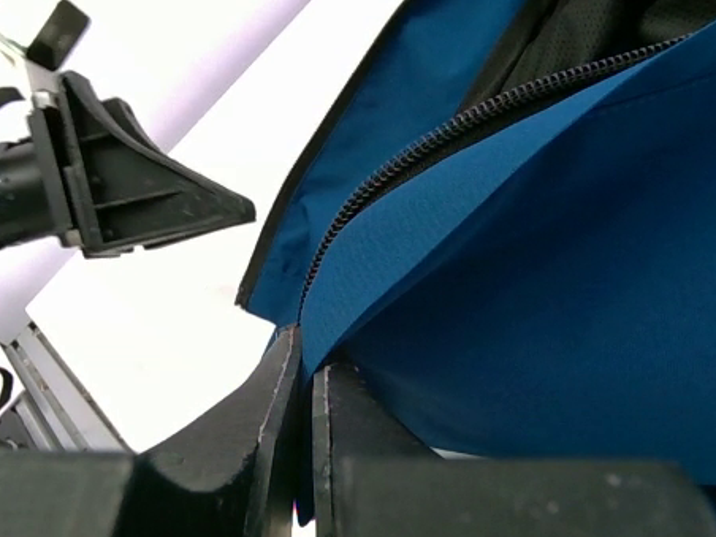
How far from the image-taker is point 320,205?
30.8cm

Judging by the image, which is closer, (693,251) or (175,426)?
(693,251)

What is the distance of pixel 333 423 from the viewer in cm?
9.0

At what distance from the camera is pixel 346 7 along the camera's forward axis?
2.657ft

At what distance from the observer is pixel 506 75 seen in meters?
0.286

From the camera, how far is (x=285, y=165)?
609 millimetres

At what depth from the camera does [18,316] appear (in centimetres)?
77.5

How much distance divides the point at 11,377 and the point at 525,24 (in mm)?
592

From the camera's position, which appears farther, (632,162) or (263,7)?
(263,7)

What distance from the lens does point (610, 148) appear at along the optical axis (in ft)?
0.513

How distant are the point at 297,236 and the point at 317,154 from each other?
0.139 ft

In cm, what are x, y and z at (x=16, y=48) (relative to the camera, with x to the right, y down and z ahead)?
(-16.6, -10.7, 29.5)

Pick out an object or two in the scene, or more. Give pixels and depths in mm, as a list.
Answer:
- zipper [464, 127]: 149 mm
- blue hem [591, 270]: 161 mm

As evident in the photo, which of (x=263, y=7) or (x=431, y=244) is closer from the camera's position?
(x=431, y=244)

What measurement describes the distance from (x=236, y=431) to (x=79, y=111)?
29.3 cm

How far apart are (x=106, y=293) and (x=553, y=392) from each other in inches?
23.23

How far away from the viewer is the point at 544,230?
0.528 ft

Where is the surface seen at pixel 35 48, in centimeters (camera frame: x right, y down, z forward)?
(-15.8, -10.8, 29.9)
